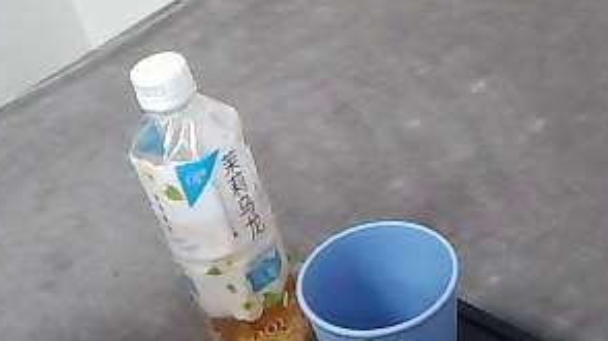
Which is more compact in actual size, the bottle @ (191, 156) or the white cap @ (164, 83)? white cap
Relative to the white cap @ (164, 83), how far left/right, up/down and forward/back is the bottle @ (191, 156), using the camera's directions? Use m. 0.012 right / 0.035 down / 0.010 forward
